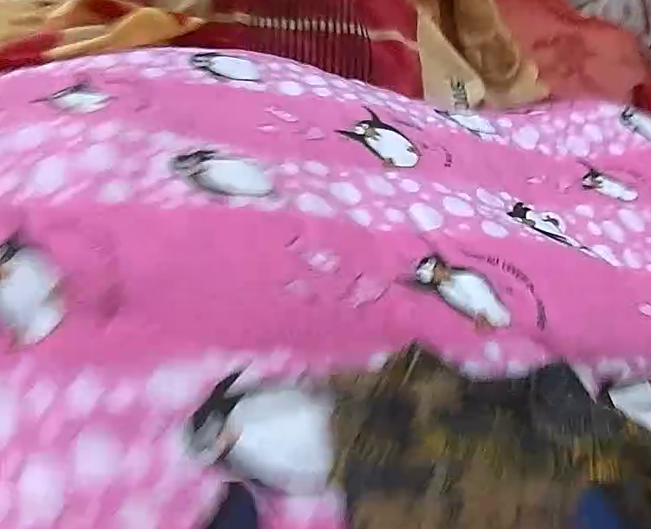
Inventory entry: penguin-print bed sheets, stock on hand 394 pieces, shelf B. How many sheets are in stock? 394 pieces
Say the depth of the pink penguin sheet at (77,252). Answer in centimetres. 19.7 cm
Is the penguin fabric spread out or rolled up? spread out
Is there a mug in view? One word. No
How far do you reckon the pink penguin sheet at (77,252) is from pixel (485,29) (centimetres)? 66.1 cm
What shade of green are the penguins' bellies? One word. White
